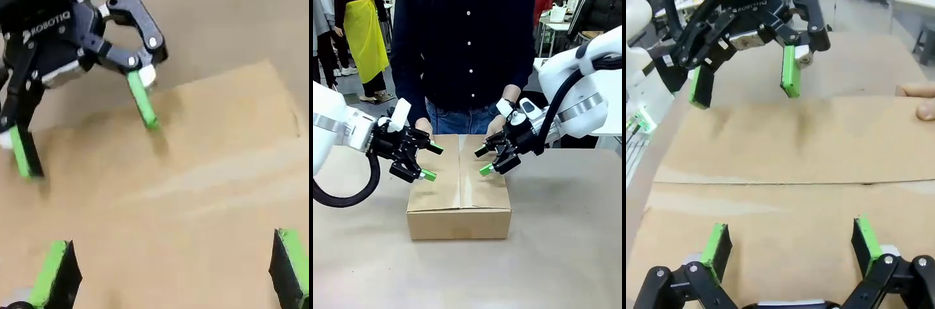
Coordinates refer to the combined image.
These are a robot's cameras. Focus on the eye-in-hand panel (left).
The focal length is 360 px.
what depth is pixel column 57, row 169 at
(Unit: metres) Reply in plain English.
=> The camera is separated from pixel column 57, row 169 by 0.278 m.
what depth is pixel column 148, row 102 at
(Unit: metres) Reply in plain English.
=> The camera is separated from pixel column 148, row 102 by 0.234 m.
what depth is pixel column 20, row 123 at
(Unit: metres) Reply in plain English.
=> The camera is separated from pixel column 20, row 123 by 0.255 m.
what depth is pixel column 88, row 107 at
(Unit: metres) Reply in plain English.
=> The camera is separated from pixel column 88, row 107 by 0.476 m.
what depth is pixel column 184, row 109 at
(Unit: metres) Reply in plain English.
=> The camera is separated from pixel column 184, row 109 by 0.285 m.
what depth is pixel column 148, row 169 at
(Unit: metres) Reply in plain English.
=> The camera is separated from pixel column 148, row 169 by 0.256 m.
